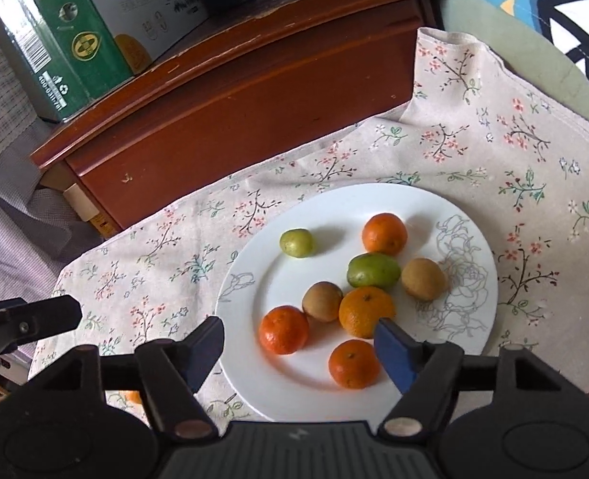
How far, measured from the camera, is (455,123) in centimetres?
31.7

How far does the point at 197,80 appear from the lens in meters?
0.317

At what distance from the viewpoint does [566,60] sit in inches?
5.71

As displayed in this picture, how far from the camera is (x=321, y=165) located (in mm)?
368

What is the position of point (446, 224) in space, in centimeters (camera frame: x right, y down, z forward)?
(11.2, -1.1, 24.4)

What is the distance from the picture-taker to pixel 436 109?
13.03 inches

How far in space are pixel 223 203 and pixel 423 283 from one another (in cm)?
23.4

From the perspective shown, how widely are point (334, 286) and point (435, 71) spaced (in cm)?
21.9

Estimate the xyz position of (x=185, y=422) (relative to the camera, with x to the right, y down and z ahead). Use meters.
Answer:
(-0.021, 0.034, 0.059)

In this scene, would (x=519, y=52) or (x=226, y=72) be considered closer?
(x=519, y=52)

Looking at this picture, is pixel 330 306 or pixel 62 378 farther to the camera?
pixel 330 306

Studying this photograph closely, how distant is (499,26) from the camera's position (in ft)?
0.667

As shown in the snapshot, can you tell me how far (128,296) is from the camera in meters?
0.355

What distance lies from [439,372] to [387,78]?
0.334 m

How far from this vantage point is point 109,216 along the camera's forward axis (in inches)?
16.88

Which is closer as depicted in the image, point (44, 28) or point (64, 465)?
point (64, 465)

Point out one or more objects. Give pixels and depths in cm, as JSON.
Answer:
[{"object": "orange", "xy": [352, 363], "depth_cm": 18.7}, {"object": "white plate", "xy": [469, 248], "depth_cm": 22.3}]

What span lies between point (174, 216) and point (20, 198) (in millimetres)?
332
